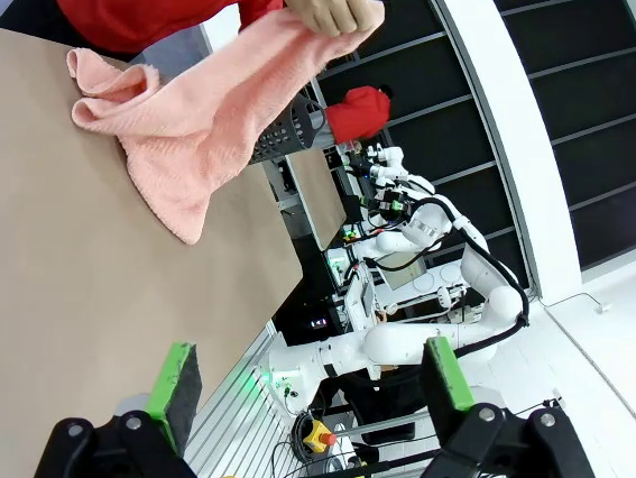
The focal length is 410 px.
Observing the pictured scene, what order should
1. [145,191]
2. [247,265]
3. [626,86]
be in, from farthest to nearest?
[626,86]
[247,265]
[145,191]

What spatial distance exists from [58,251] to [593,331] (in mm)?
4403

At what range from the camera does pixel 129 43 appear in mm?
646

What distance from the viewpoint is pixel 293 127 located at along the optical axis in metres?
0.890

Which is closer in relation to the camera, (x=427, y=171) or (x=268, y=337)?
(x=268, y=337)

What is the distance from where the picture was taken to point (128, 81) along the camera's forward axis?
547 millimetres

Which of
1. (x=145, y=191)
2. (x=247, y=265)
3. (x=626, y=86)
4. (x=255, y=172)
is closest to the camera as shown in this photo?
(x=145, y=191)

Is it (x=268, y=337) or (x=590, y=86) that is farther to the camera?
(x=590, y=86)

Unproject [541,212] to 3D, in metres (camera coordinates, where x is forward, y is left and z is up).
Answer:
(4.199, -2.569, 0.299)

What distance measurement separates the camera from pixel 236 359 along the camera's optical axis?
71.3 cm

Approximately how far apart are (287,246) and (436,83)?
3.951 m

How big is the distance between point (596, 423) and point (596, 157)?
10.150ft

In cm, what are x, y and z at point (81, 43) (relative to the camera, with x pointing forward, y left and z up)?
(61.7, 44.8, 37.1)

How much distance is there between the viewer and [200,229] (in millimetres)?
700

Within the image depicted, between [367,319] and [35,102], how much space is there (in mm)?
2237

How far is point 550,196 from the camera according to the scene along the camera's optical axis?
4.144 metres

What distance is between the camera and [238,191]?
0.977 meters

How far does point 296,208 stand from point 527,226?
3.232 meters

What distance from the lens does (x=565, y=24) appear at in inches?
142.73

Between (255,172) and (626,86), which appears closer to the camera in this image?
(255,172)

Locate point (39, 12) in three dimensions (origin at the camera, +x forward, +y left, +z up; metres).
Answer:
(0.546, 0.518, 0.421)

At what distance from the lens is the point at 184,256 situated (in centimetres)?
66.2

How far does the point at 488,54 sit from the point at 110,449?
475.9cm
